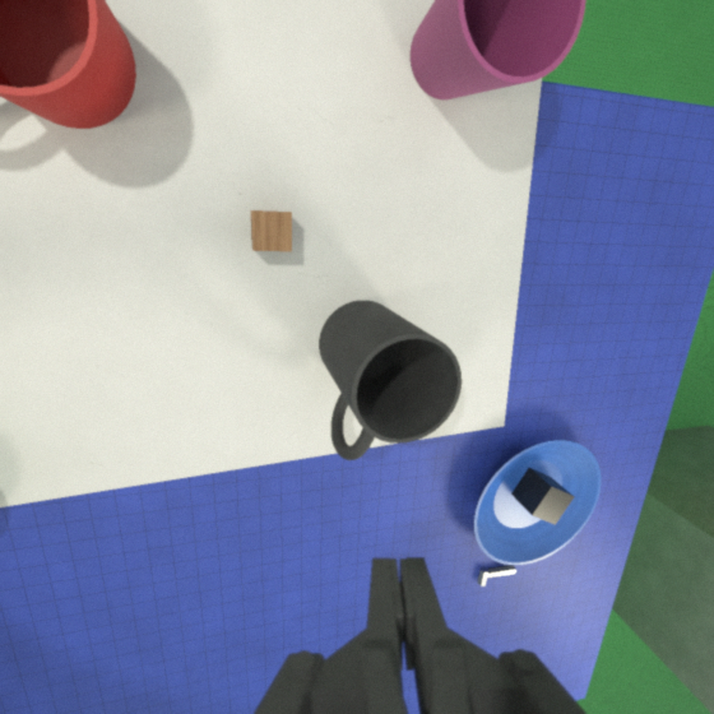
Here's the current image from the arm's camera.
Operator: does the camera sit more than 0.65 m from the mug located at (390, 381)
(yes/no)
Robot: No.
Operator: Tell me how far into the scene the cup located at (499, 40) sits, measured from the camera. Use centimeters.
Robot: 28 cm.
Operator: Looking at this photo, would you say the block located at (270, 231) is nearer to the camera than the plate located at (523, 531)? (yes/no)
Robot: Yes.
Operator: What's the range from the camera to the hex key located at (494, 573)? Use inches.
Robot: 19 in.
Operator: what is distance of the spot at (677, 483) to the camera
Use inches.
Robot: 45 in.
